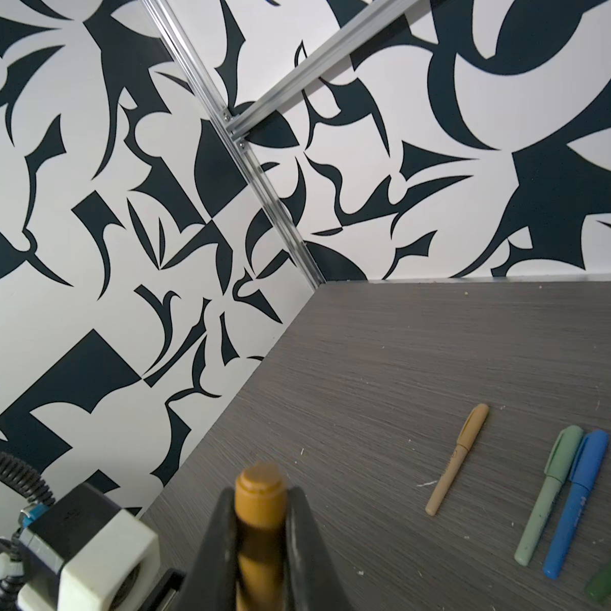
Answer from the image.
Operator: Suppose someone stood far beyond both objects, looking straight back toward the camera. Which would be farther from them, the orange-brown pen cap at [477, 416] or the stubby orange-brown cap at [260, 484]?
Robot: The stubby orange-brown cap.
Operator: After rotating this photo by 360 degrees, is the orange-brown pen cap at [477, 416] to the left or right of the stubby orange-brown cap at [260, 484]?
Robot: Right.
Operator: To pan the camera from the stubby orange-brown cap at [260, 484] toward the orange-brown pen cap at [477, 416], which way should it not turn, left or right?
Robot: Left.
